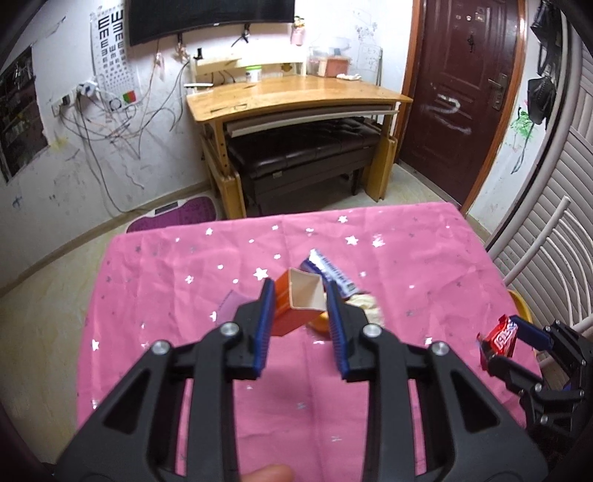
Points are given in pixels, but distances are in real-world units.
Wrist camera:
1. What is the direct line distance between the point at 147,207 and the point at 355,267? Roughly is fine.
1600 millimetres
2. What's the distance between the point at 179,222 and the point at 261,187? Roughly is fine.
Somewhere around 572 millimetres.
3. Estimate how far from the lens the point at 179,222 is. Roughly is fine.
The point at 179,222 sits about 1188 millimetres away.
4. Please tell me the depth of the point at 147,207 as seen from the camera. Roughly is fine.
Approximately 1352 millimetres.
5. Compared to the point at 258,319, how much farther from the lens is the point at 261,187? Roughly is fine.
It's 908 millimetres farther away.
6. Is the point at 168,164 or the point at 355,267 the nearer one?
It's the point at 355,267.
